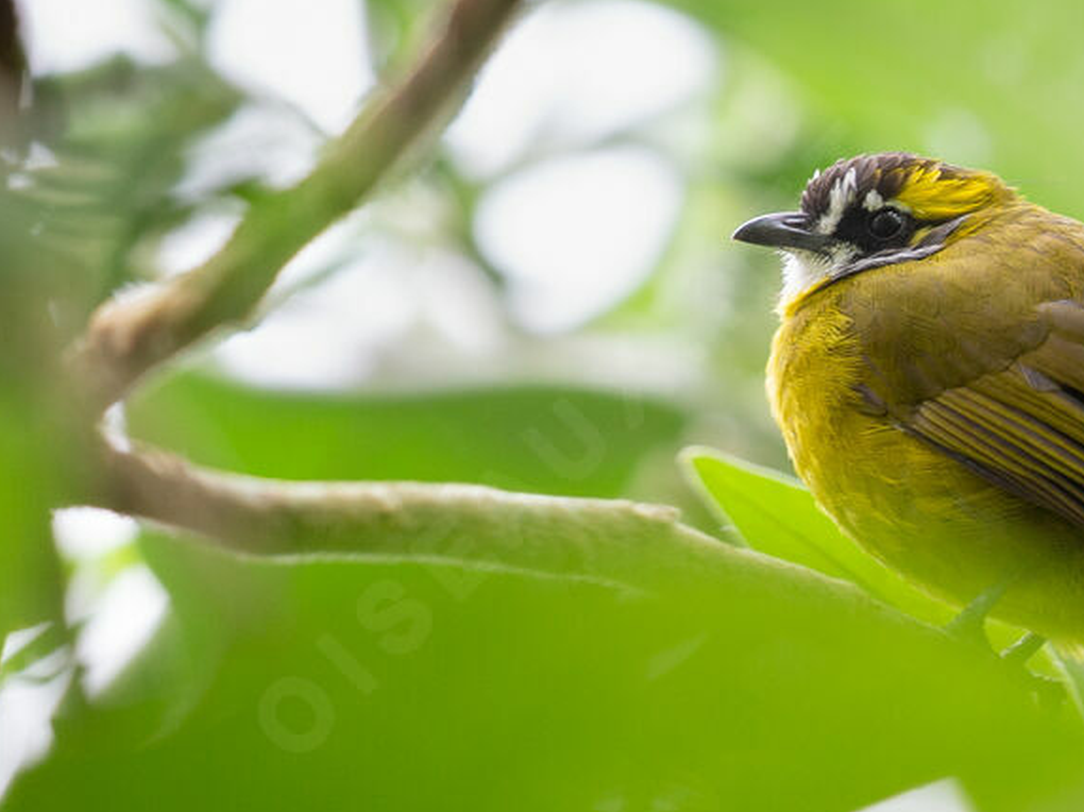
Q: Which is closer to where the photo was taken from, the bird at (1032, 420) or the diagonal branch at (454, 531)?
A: Should be the diagonal branch.
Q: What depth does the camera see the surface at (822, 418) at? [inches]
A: That's 23.1 in.
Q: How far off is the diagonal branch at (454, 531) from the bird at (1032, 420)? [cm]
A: The distance is about 18.0 cm.
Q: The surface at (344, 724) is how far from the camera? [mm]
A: It's about 289 mm away.
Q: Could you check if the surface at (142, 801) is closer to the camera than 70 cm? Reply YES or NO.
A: YES.
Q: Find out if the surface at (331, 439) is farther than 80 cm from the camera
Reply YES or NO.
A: NO.
